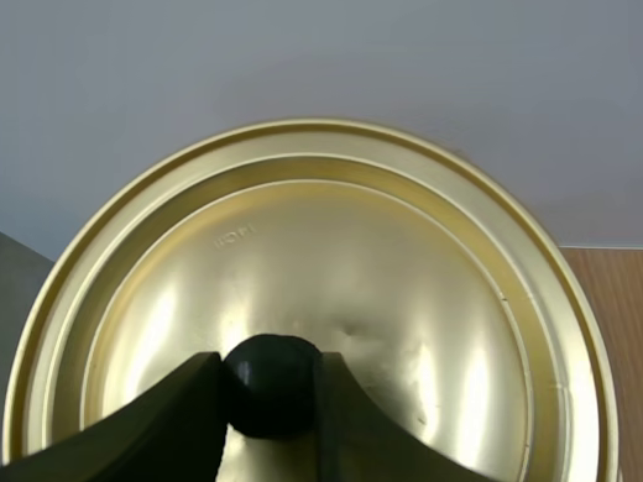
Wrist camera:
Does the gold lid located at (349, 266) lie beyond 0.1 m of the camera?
yes
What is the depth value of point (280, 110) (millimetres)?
Around 227 mm.
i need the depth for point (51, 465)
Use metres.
It's 0.066 m away.
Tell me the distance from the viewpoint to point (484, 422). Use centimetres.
13.3 cm or so.
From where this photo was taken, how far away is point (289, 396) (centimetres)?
It's about 11.6 cm away.
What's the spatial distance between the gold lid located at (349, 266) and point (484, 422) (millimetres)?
Roughly 60 mm in a straight line.
